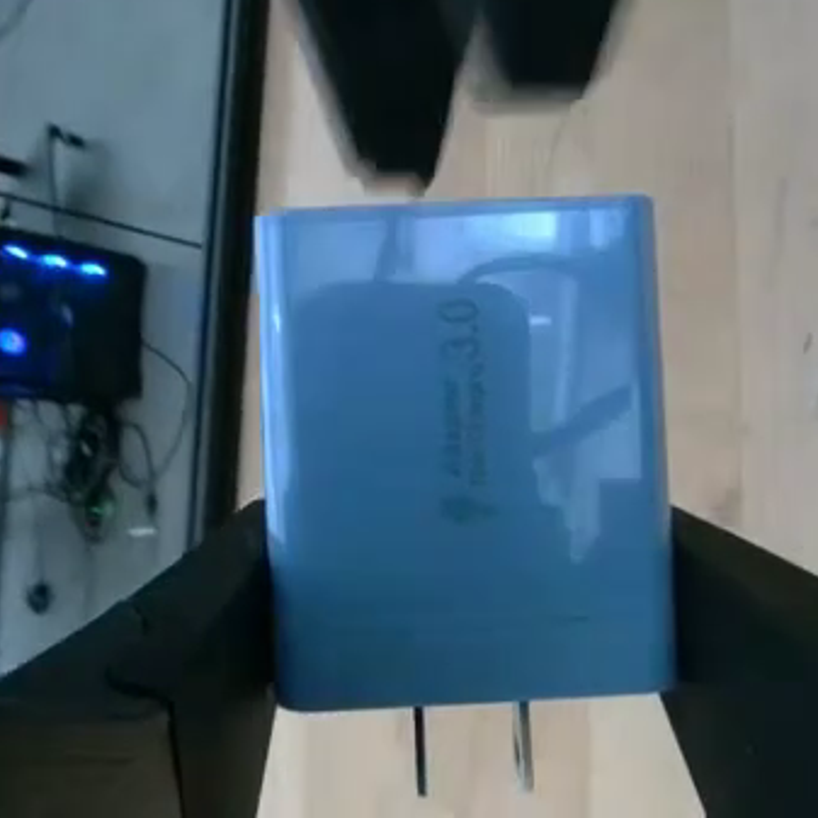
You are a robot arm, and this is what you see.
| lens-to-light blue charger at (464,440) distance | 8.6 cm |
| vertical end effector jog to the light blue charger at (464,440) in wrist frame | 2.1 cm up |
